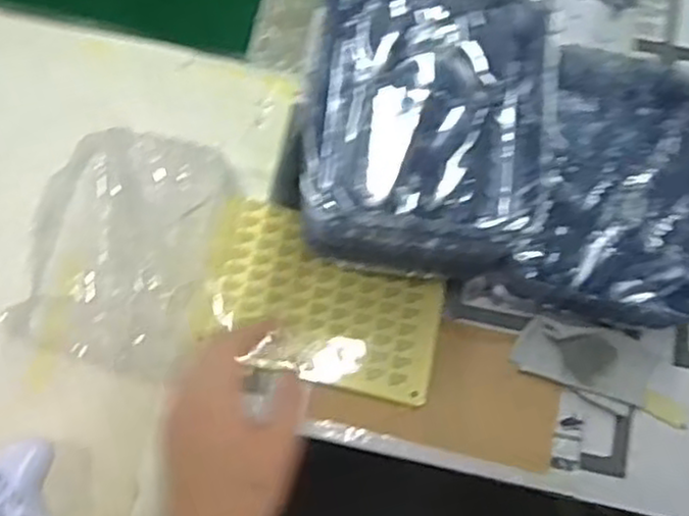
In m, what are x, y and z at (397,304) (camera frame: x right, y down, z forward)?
(0.046, 0.041, 0.662)

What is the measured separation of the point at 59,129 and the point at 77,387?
241mm

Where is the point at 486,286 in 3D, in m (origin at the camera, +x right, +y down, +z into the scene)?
(0.127, 0.025, 0.680)

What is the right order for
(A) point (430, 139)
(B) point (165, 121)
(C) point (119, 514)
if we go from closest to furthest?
(A) point (430, 139) → (C) point (119, 514) → (B) point (165, 121)

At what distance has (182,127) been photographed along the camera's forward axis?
2.276ft

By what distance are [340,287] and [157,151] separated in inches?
7.76

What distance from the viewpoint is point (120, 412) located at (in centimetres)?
61.9

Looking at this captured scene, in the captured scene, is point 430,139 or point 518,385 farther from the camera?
point 518,385

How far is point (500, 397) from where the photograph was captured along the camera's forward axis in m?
0.662

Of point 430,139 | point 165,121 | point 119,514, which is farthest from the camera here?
point 165,121

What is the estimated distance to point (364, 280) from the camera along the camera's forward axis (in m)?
0.665

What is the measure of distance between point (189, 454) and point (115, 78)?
17.26 inches

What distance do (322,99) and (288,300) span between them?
0.591 ft

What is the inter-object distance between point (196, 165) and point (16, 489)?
0.980 ft

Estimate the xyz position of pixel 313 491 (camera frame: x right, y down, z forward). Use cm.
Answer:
(-3.5, 26.5, 84.2)

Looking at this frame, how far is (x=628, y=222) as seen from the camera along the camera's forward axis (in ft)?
1.932

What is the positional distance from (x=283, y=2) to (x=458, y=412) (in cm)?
42.4

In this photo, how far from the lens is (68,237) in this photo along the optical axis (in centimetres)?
64.2

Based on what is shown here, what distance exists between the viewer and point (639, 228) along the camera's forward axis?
1.964 ft

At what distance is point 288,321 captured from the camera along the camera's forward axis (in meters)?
0.644

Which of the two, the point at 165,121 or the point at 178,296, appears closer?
the point at 178,296

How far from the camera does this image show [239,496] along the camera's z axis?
0.372 meters

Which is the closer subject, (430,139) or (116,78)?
(430,139)
